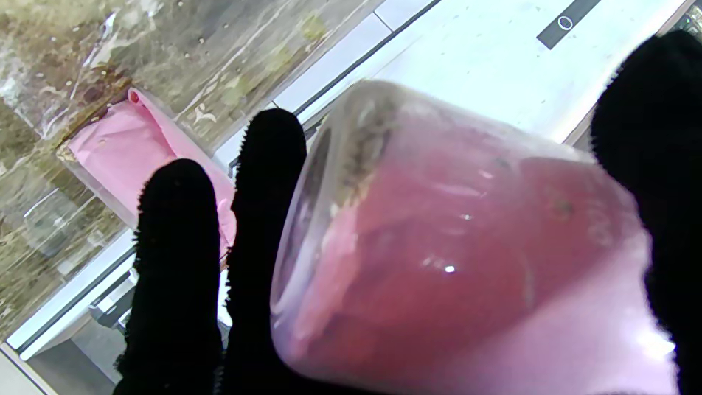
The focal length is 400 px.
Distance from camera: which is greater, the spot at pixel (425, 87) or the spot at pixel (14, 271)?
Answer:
the spot at pixel (425, 87)
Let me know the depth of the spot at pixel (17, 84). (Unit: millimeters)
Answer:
about 163 mm
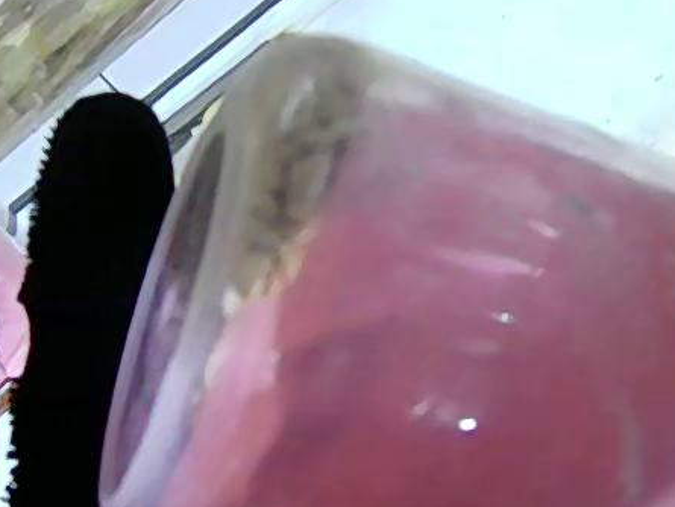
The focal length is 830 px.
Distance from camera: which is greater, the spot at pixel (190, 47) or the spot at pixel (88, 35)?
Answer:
the spot at pixel (190, 47)
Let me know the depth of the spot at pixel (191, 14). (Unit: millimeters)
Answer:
about 638 mm
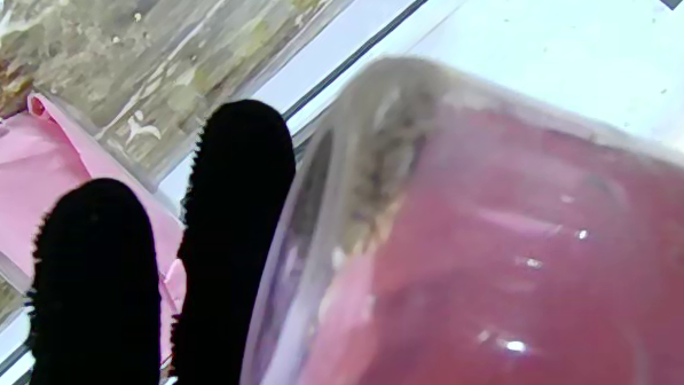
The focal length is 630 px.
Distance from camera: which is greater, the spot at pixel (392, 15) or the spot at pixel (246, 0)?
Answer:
the spot at pixel (392, 15)
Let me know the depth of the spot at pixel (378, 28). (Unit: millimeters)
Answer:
about 674 mm
